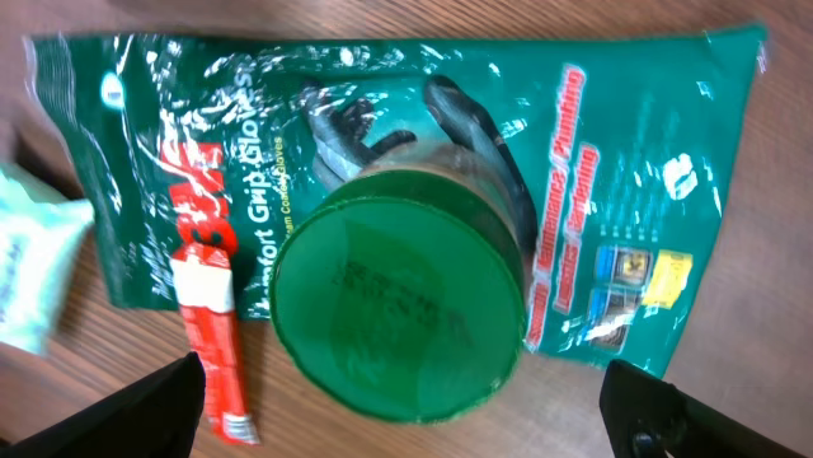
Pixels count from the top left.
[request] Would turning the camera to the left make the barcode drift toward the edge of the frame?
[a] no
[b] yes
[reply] [a] no
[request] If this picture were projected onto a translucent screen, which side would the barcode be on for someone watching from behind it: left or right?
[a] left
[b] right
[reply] [b] right
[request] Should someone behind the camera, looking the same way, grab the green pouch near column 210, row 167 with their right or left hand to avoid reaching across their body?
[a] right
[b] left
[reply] [b] left
